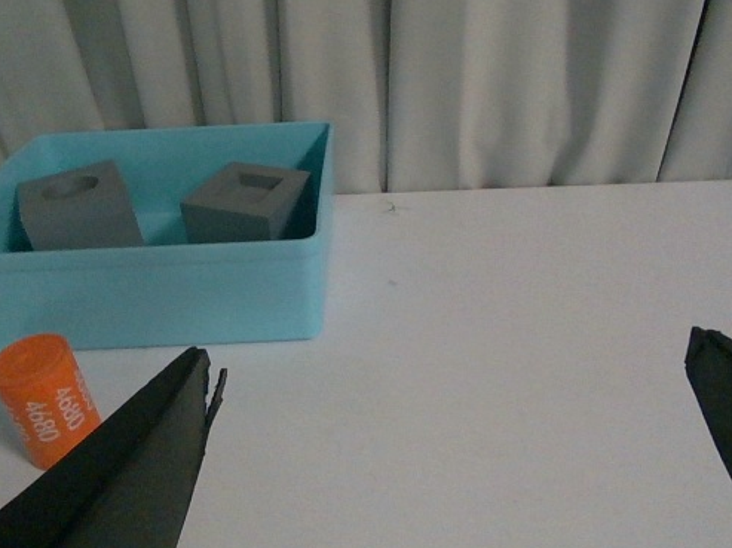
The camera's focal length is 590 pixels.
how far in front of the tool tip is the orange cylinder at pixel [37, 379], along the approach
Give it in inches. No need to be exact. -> approx. 7 inches
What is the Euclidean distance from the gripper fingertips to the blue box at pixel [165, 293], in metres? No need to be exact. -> approx. 0.40 metres
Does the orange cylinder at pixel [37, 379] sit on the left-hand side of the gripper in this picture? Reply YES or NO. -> YES
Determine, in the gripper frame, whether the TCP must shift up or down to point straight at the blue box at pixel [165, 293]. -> down
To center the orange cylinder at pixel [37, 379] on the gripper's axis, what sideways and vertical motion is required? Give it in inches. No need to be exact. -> 8 inches left, then 7 inches down
